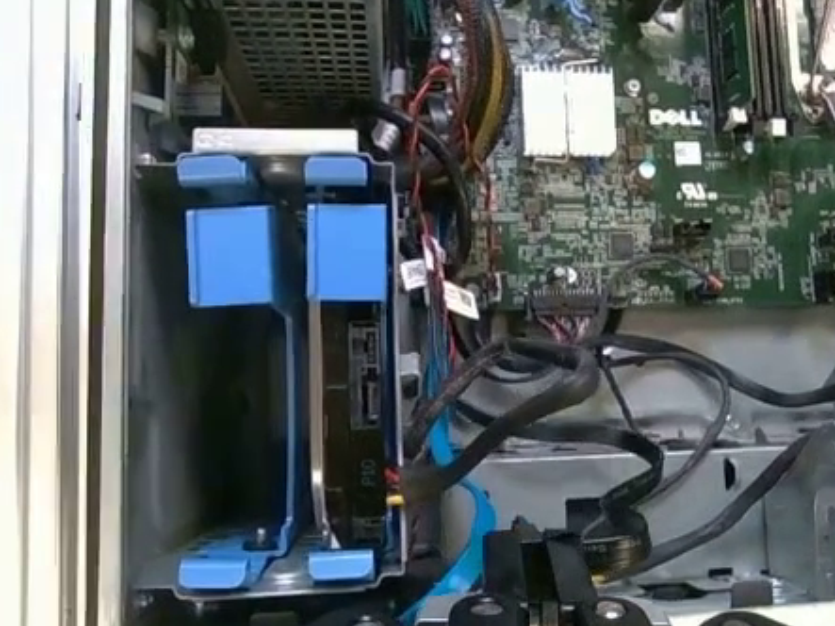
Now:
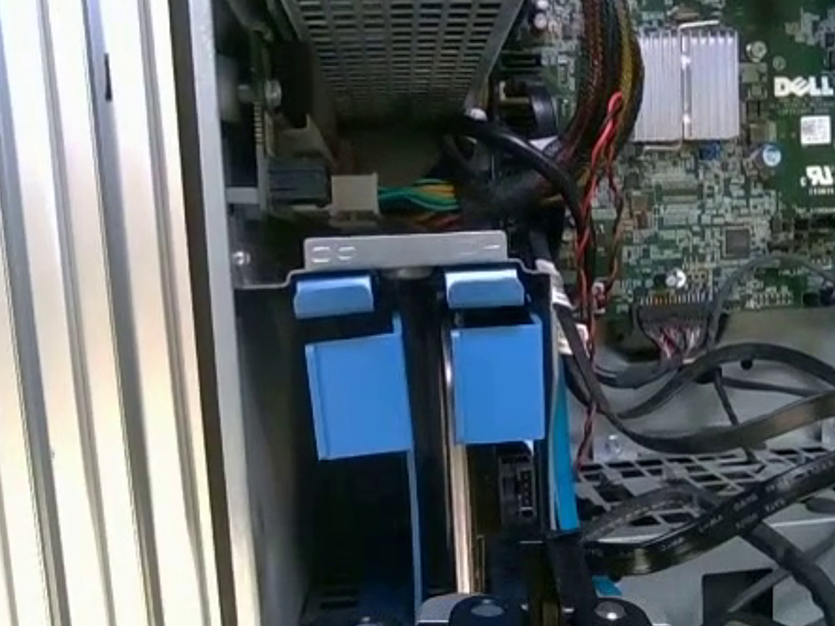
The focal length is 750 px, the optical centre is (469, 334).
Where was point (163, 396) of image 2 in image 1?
hidden
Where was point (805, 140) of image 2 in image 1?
[679, 161]
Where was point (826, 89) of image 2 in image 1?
[695, 120]
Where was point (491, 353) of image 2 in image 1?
[341, 224]
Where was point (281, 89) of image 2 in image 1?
[194, 37]
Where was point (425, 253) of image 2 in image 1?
[292, 144]
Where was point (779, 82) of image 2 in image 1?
[654, 113]
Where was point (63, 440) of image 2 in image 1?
[1, 405]
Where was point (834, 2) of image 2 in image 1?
[697, 52]
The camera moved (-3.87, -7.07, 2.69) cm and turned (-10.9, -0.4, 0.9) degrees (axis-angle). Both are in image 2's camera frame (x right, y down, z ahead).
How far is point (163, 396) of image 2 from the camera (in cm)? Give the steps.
Same point in image 1: hidden, so can't triangulate
Estimated depth ≈ 30.5 cm
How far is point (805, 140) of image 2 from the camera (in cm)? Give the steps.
Same point in image 1: (679, 161)
Lens distortion: small
With the camera's turn undone = (679, 161) rotated by (10.9, 0.4, -0.9) degrees = (695, -2)
Shift in y = -2 − 140 = -142 px
Pixels from centre = -2 − 334 = -336 px
Depth = (focal length × move down − pixels from centre × move ahead) / shift = (750 × (-7.07) − (-336) × 2.69) / (-142) = (-5302.5 − (-903.84)) / (-142) = -4398.66 / (-142) = 31.0 cm
